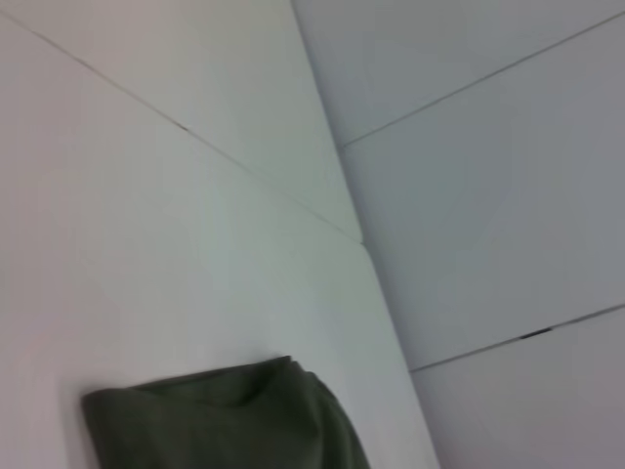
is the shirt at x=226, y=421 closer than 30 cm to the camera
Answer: no
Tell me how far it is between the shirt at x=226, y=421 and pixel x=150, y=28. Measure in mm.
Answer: 344 mm
